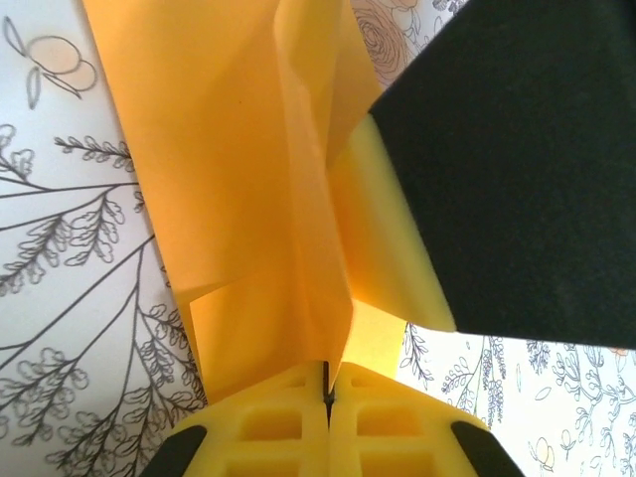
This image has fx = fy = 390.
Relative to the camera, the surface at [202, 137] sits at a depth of 0.095 m.
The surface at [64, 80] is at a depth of 0.083 m.
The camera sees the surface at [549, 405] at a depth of 0.161 m.
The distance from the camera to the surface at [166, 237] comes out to 0.087 m.
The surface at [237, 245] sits 0.094 m from the camera.
